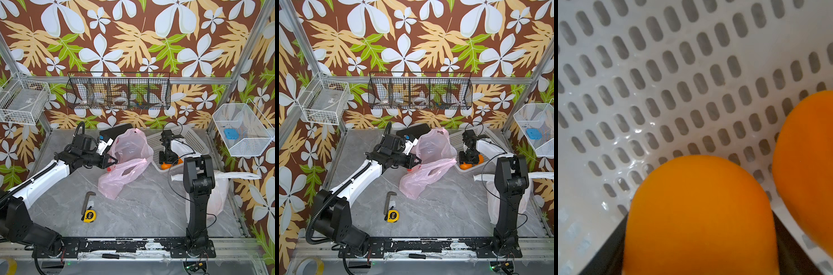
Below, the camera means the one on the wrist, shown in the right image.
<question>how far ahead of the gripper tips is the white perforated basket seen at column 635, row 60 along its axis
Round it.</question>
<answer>around 3 cm</answer>
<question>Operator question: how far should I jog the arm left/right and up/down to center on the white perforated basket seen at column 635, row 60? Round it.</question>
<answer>3 cm to the left, 7 cm up</answer>
